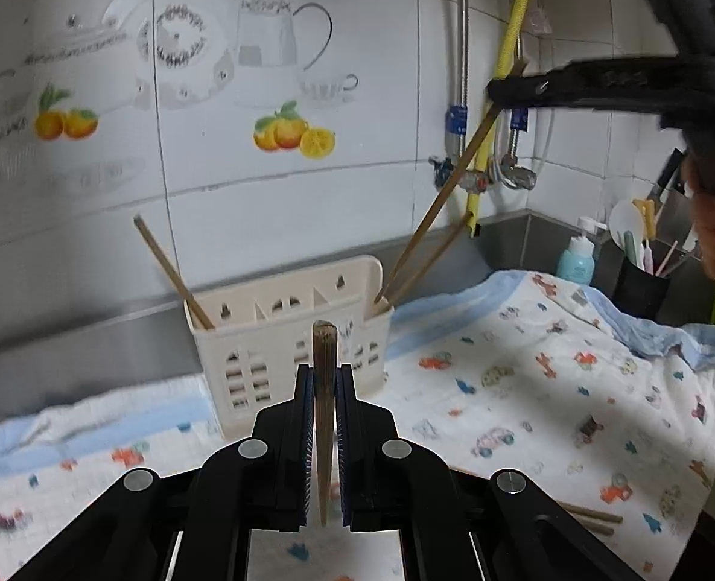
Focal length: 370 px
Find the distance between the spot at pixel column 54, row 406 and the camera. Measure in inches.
It's about 11.7in away.
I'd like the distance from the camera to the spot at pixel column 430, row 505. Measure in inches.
2.5in.
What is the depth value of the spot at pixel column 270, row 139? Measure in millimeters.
I'd say 370mm.
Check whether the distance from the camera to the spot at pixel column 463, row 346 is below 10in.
no
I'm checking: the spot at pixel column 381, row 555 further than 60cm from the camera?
no
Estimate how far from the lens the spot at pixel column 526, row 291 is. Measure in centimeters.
The spot at pixel column 526, row 291 sits about 60.4cm away.
